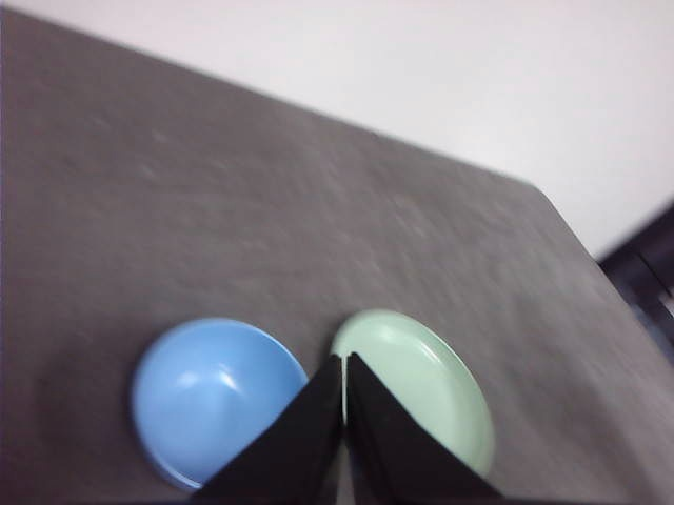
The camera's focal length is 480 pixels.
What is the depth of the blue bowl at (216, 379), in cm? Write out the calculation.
Physical span ≈ 13.3 cm
Edges: (143, 445), (267, 334)
Span in pixels = √((267 - 143)² + (445 - 334)²) = 166 px
Distance = focal length · physical span / span in pixels = 480 · 13.3 / 166 = 38.5 cm
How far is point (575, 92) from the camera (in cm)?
101.6
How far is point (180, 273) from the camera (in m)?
0.474
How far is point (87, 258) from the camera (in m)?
0.430
